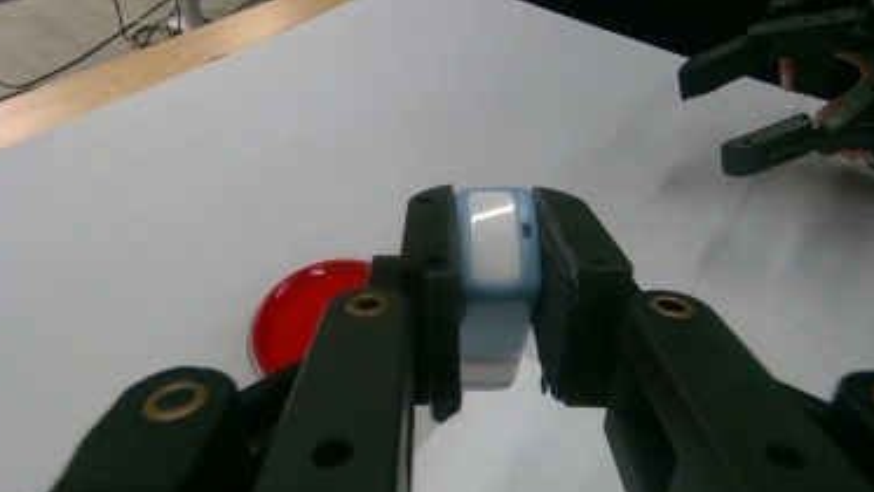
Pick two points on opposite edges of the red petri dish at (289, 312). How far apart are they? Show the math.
Actual size ≈ 6.1 cm
Edge pixels: (256, 360), (339, 261)
Apparent size = √((339 - 256)² + (360 - 261)²) = 129 px
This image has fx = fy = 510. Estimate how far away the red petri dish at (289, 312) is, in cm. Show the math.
Distance from the camera = focal length · actual size / apparent size = 510 · 6.1 / 129 = 24.1 cm
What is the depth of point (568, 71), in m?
0.416
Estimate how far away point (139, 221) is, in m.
0.282
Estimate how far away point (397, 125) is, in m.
0.353
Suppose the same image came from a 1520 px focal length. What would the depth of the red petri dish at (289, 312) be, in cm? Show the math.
Distance from the camera = focal length · actual size / apparent size = 1520 · 6.1 / 129 = 71.9 cm
